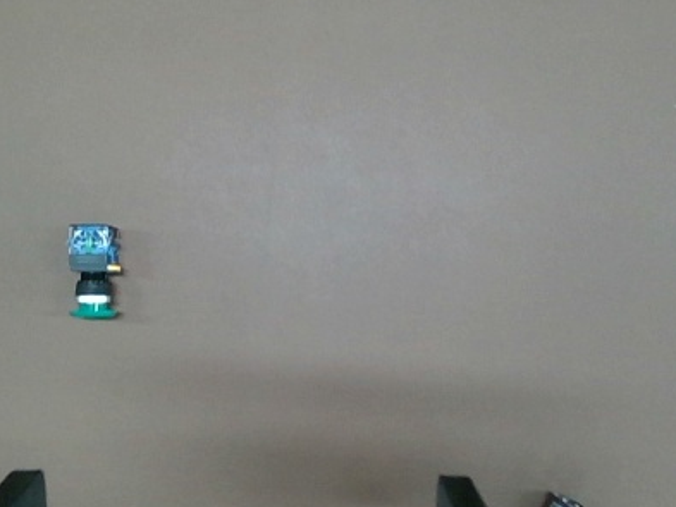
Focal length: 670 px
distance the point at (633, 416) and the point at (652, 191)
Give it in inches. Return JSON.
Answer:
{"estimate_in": 7.4}
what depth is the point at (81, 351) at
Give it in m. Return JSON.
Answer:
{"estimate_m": 0.563}
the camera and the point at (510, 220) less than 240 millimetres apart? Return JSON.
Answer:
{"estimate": false}
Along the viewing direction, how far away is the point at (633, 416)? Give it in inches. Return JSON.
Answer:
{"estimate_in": 22.3}
